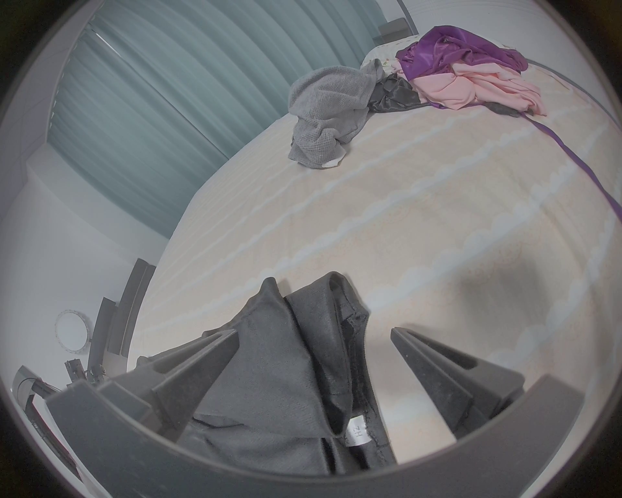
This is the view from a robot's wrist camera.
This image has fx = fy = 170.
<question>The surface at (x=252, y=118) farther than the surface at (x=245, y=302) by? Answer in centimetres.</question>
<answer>88.1 centimetres</answer>
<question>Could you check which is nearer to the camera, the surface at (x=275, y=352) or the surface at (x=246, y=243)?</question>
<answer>The surface at (x=275, y=352)</answer>
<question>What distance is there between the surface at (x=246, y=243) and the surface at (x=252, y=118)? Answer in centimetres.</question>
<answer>135.3 centimetres</answer>
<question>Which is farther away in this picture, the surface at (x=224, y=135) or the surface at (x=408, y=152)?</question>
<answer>The surface at (x=224, y=135)</answer>
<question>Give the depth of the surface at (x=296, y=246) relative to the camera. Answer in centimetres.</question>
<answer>19.0 centimetres</answer>
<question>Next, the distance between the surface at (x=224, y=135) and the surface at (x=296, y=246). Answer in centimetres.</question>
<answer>151.1 centimetres</answer>
